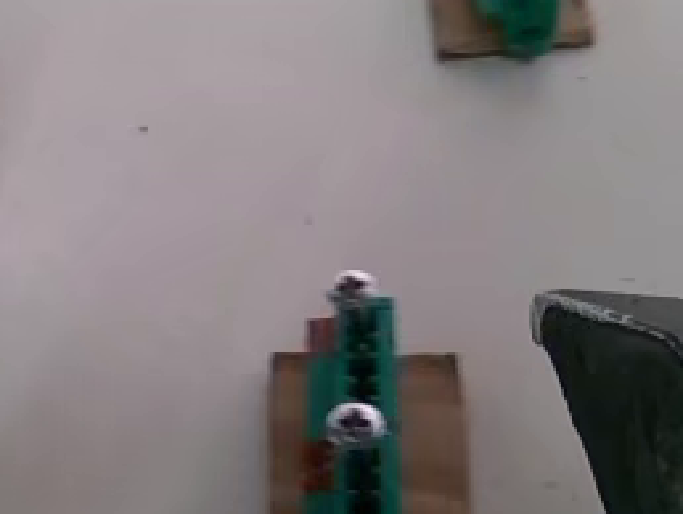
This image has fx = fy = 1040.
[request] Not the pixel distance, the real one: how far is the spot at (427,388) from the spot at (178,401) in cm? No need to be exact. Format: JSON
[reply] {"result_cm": 3}
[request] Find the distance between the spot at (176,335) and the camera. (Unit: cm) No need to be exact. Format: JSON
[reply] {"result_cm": 15}
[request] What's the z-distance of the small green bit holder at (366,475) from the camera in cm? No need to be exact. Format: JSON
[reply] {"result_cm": 12}
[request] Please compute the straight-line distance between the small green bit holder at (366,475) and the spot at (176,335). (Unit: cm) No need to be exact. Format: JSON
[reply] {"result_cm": 4}
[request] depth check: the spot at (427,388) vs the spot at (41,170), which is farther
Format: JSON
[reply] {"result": "spot at (41,170)"}
